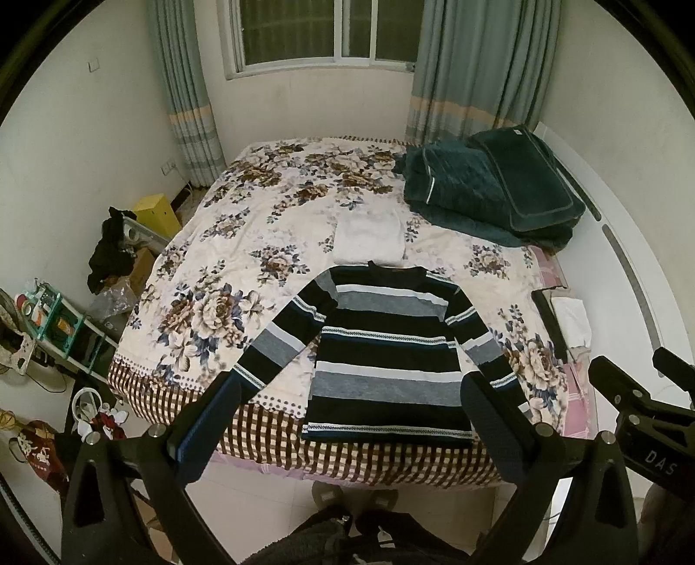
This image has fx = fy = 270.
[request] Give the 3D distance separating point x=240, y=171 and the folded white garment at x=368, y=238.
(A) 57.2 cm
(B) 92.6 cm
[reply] (B) 92.6 cm
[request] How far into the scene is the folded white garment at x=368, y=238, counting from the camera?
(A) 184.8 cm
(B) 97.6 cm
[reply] (B) 97.6 cm
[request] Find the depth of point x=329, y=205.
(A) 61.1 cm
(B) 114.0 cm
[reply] (B) 114.0 cm
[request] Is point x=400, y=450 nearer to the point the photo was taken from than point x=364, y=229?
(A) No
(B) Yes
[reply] (B) Yes
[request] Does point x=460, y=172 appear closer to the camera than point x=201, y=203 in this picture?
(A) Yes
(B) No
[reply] (A) Yes
